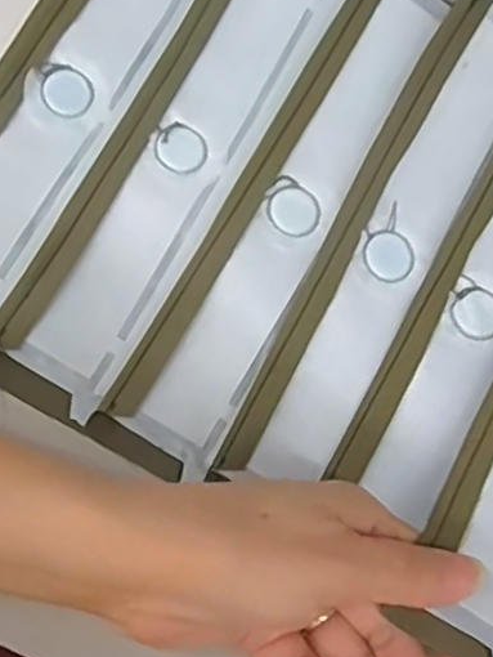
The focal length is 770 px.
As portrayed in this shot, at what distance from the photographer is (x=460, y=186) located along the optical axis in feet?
1.145

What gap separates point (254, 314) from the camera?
0.322 metres

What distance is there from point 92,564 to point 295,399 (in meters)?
0.116

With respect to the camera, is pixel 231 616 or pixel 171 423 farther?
pixel 171 423

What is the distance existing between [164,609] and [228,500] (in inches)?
1.56

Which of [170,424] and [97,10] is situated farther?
[97,10]

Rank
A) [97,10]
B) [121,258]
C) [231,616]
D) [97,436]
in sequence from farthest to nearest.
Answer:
[97,10] → [121,258] → [97,436] → [231,616]

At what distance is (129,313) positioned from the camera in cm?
32.1

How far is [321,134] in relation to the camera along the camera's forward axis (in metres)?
0.351

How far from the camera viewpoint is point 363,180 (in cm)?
34.3

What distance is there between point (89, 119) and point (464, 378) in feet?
0.642

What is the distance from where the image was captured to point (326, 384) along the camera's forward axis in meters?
0.315

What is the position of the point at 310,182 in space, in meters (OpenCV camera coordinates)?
(0.027, -0.061, 0.344)

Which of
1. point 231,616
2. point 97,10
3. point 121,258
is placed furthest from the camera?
point 97,10

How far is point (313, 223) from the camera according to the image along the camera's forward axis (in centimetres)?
33.9

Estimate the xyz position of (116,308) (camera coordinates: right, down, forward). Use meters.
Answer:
(-0.054, -0.008, 0.320)

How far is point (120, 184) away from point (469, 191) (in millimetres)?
149

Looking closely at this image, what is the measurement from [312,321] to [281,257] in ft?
0.104

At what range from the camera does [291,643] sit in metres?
0.262

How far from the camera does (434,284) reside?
1.090ft

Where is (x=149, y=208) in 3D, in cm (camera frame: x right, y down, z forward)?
(-4.2, -5.0, 33.7)

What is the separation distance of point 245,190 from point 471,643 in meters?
0.201

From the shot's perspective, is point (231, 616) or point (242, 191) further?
point (242, 191)
